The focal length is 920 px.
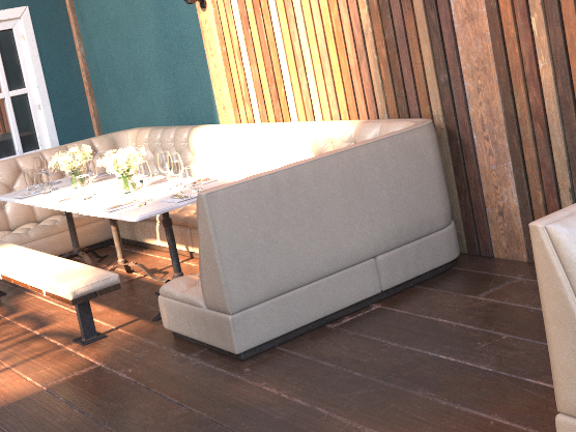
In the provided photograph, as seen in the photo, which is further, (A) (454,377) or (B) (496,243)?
(B) (496,243)

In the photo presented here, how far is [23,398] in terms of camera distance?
463 cm

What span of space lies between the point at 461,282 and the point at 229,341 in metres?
1.38

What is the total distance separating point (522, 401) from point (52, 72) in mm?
6902

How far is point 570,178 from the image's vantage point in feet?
15.7

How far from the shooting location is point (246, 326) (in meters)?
4.51

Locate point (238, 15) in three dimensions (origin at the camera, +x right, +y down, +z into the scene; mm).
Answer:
(-369, -1509, 6781)

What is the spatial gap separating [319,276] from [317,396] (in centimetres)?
90

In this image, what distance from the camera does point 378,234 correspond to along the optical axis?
497 centimetres

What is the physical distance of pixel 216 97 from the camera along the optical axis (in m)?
7.41

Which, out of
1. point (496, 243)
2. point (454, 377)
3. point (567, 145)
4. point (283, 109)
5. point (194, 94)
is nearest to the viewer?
point (454, 377)

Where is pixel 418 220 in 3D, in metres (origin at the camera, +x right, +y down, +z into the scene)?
(0.72, 0.02, 5.13)

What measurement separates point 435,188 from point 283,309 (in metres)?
1.20

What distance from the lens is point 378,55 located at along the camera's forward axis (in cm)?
568

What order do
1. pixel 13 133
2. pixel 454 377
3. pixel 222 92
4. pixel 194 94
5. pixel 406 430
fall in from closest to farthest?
pixel 406 430 < pixel 454 377 < pixel 222 92 < pixel 194 94 < pixel 13 133

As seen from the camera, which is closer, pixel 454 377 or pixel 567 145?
pixel 454 377

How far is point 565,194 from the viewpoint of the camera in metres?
4.84

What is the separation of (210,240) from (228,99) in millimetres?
3036

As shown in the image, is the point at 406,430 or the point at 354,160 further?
the point at 354,160

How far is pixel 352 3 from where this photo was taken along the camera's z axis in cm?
573

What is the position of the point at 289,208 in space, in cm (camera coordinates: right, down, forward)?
(1, -4, 463)

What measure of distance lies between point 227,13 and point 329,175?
261 cm

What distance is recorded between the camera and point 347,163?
483cm
